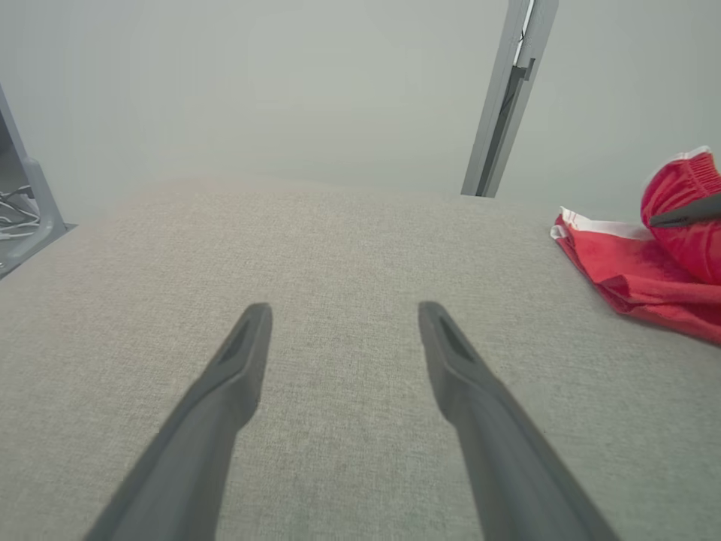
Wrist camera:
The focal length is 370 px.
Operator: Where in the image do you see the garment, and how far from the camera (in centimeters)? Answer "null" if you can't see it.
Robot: column 697, row 256, 27 cm
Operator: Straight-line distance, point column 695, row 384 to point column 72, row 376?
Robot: 37 cm.
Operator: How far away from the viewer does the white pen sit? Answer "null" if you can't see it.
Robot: null
